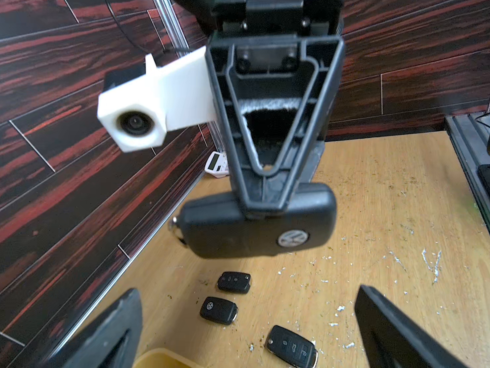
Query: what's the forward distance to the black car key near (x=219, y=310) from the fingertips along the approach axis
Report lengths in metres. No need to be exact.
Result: 0.17 m from the fingertips.
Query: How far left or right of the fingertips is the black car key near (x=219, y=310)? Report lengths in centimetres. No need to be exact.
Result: Roughly 4 cm left.
